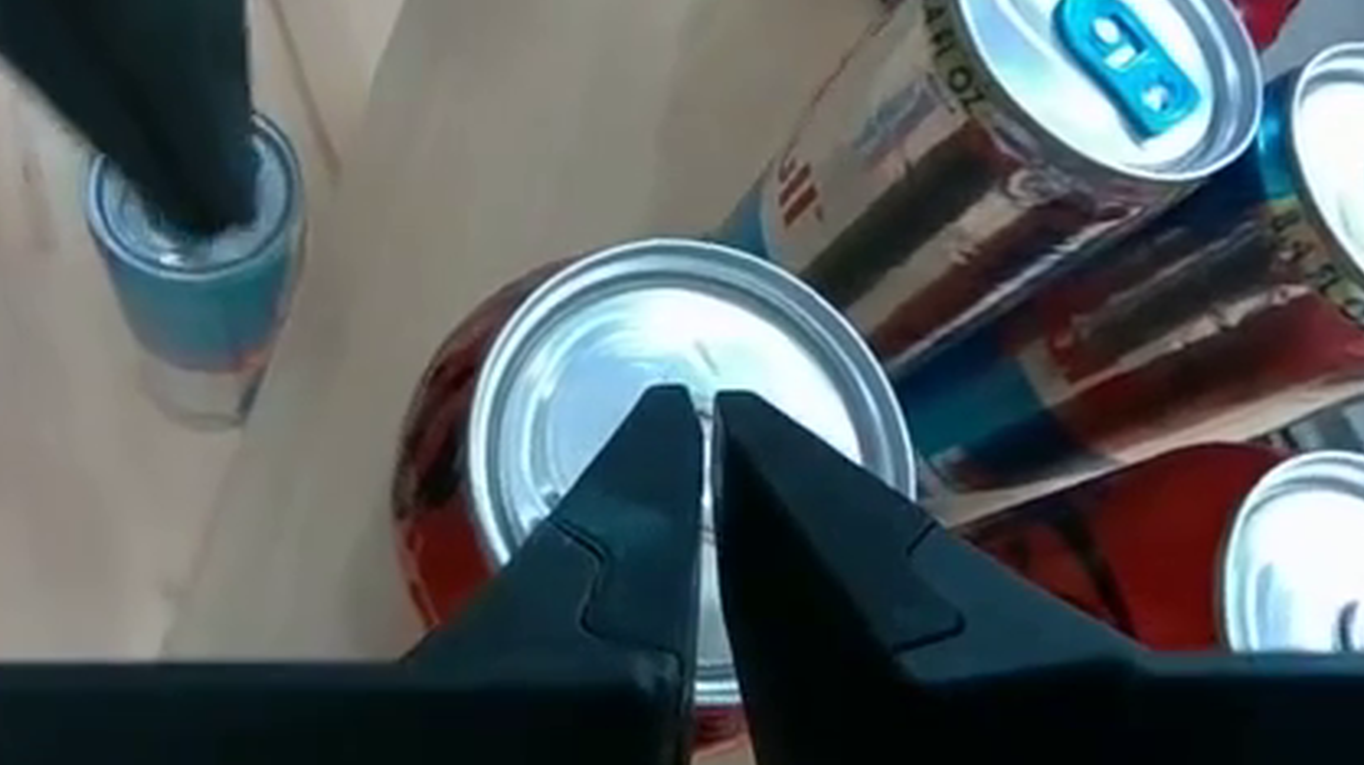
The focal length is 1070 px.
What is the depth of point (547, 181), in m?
0.276
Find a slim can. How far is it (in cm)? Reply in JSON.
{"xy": [1041, 96], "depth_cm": 14.7}
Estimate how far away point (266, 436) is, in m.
0.230
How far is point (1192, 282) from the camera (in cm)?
17.2
